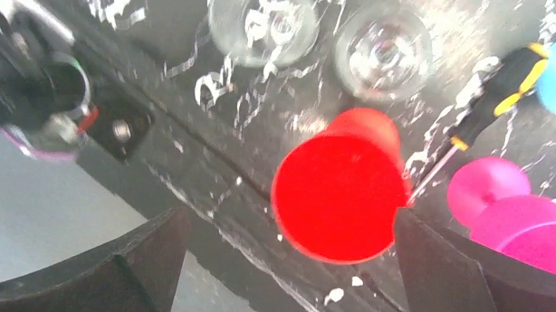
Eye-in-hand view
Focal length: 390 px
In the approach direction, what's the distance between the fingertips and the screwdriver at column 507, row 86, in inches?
7.0
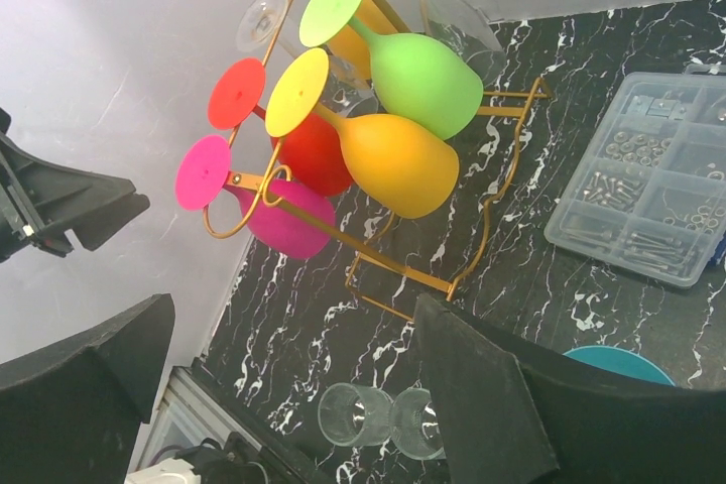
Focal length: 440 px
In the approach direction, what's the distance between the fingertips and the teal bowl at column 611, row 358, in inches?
2.1
